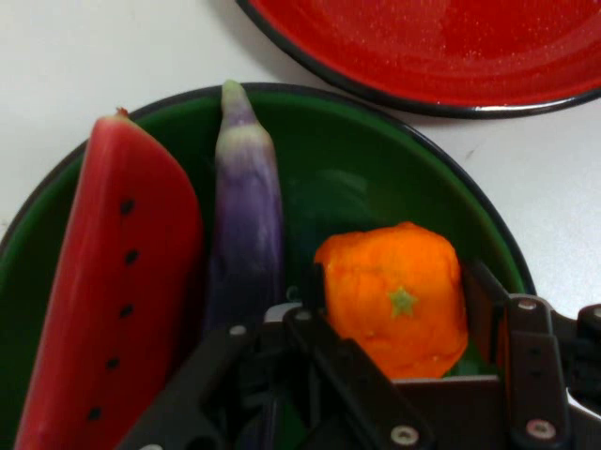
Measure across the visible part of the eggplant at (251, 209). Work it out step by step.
Actual size ≈ 2.4 cm
Edges: (215, 207), (282, 212)
Size in the image = sqrt((282 - 215)^2 + (212 - 207)^2) = 67 px
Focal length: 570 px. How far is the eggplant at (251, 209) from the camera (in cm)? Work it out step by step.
Distance = focal length * actual size / size in the image = 570 * 2.4 / 67 = 20.4 cm
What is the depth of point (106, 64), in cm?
25.3
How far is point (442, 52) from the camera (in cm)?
24.3
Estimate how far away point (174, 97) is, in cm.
21.4
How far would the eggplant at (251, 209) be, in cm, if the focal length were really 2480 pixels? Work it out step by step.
Distance = focal length * actual size / size in the image = 2480 * 2.4 / 67 = 88.8 cm
